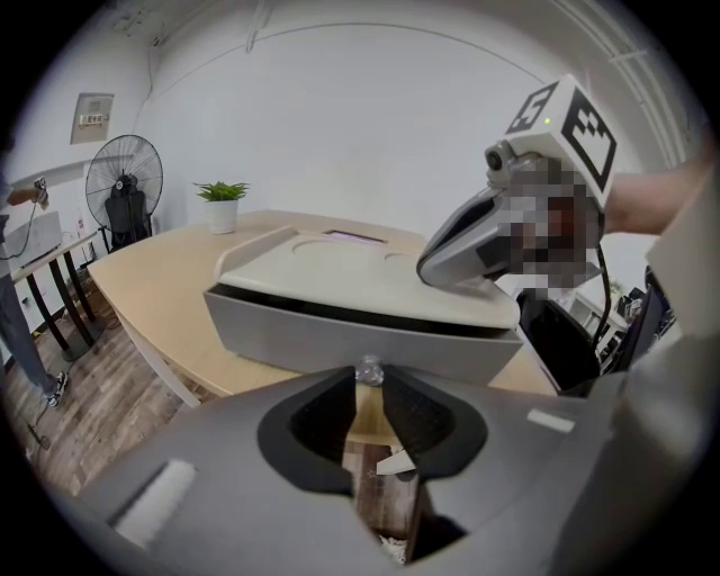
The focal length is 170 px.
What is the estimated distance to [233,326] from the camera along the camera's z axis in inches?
4.59

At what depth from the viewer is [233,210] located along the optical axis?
41.3 cm

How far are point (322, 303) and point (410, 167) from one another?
0.999 metres

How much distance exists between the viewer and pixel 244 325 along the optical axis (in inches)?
4.53

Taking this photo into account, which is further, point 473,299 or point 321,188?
point 321,188

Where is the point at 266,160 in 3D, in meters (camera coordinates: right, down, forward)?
(-0.618, -0.808, 0.847)

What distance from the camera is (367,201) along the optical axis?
3.005 ft

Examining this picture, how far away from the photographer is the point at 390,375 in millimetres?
99

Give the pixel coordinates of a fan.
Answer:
(125, 185)

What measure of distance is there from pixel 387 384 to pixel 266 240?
0.164m

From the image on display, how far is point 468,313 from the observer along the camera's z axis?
0.122m

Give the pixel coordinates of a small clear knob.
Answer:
[369, 368]

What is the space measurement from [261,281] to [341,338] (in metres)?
0.066

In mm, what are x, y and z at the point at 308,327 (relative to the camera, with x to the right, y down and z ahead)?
(-37, 29, 111)

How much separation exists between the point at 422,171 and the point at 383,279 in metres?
0.960

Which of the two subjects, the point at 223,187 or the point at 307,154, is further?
the point at 307,154

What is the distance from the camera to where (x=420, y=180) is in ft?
2.695

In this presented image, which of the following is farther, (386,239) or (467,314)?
(386,239)

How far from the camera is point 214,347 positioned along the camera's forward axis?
0.125 m
